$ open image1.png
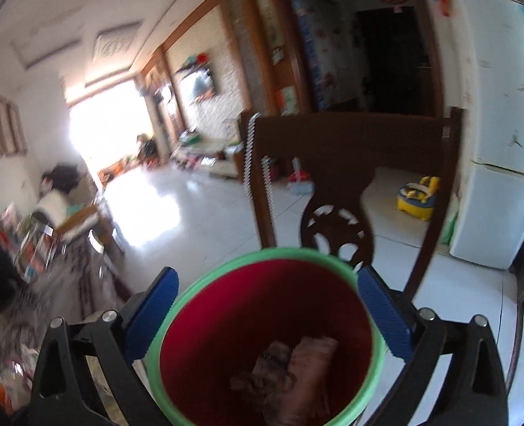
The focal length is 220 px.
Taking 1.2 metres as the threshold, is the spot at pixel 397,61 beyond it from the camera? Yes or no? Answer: yes
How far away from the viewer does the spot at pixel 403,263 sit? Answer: approximately 1.09 metres
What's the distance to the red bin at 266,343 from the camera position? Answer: approximately 0.35 metres
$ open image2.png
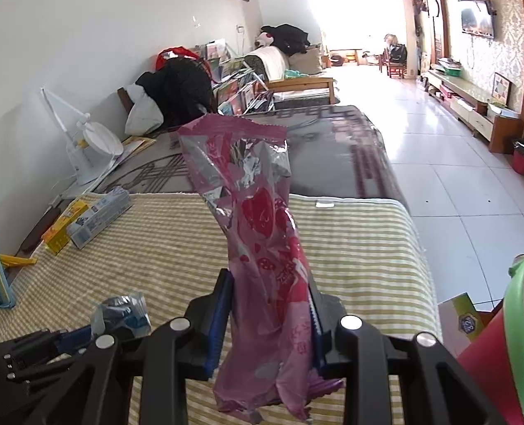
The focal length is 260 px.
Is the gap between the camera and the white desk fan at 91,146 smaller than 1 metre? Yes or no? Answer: yes
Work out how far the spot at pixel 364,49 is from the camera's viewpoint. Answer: approximately 3.94 metres
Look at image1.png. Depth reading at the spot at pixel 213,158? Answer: approximately 2.84 metres
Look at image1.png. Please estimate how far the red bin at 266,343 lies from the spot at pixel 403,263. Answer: approximately 1.10 metres
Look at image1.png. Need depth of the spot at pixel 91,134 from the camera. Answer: approximately 3.52 metres
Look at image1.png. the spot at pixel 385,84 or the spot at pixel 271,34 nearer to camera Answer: the spot at pixel 271,34
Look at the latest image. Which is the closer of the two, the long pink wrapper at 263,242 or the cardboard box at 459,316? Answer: the long pink wrapper
